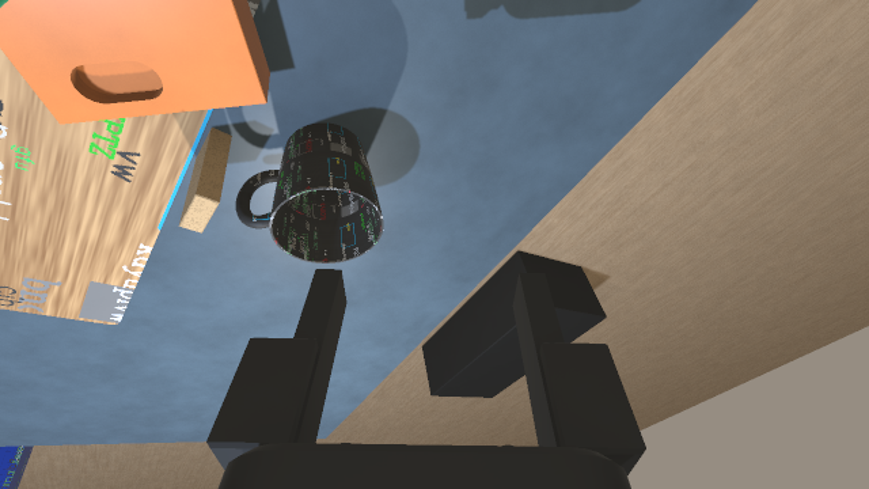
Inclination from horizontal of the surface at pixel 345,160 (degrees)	85 degrees
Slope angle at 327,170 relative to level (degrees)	86 degrees
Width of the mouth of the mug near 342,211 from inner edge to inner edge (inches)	3 inches
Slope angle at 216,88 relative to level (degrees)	0 degrees
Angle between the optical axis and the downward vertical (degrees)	51 degrees
